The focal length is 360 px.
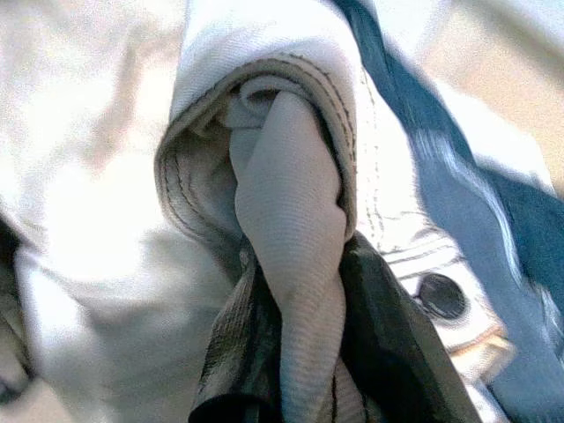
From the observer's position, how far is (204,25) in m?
0.100

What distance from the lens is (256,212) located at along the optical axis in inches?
2.52

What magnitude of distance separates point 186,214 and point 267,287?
0.049m

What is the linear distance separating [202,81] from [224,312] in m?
0.054

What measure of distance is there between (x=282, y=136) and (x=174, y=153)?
0.042 m

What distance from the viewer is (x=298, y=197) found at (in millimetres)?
61

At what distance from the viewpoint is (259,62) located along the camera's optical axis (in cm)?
7.1

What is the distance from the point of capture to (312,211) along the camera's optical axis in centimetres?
6.1

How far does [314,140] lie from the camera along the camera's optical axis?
6.7 centimetres

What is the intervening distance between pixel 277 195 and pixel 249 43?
4.4 centimetres

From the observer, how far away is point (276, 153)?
0.064 m

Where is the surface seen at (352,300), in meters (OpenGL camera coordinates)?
(0.012, -0.016, -0.062)

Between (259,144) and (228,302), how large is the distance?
0.097 ft

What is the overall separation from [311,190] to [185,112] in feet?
0.137

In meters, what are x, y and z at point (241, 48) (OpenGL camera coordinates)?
(-0.010, 0.038, -0.085)

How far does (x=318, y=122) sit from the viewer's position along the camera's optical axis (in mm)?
69

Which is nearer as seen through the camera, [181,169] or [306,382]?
[306,382]

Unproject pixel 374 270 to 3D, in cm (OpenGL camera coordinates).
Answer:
(1.7, -1.1, -6.6)

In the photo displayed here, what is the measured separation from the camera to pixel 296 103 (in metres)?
0.069

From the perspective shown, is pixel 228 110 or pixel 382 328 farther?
pixel 228 110

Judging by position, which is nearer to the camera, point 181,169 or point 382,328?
point 382,328
